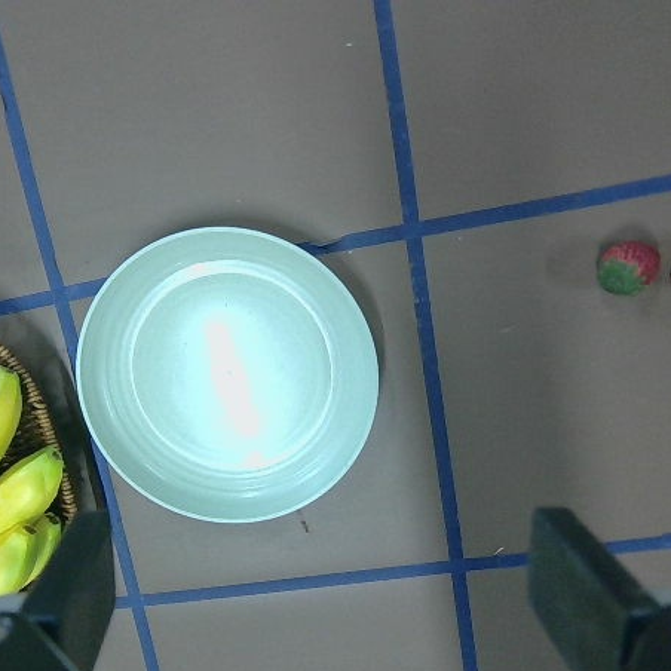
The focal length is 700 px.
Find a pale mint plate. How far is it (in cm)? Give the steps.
Pixel: (226, 359)
Edges: (76, 374), (377, 374)
Apparent span = 377 - 76 = 301 px
Real span ≈ 19.6 cm
Depth = focal length × real span / apparent span = 700 × 19.6 / 301 = 45.6 cm
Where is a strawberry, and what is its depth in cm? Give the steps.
Pixel: (630, 266)
Edges: (628, 241), (628, 294)
Apparent span = 294 - 241 = 53 px
Real span ≈ 3.2 cm
Depth = focal length × real span / apparent span = 700 × 3.2 / 53 = 42.3 cm
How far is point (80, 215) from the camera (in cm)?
45.3
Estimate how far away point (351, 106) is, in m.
0.42
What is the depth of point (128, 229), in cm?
45.2
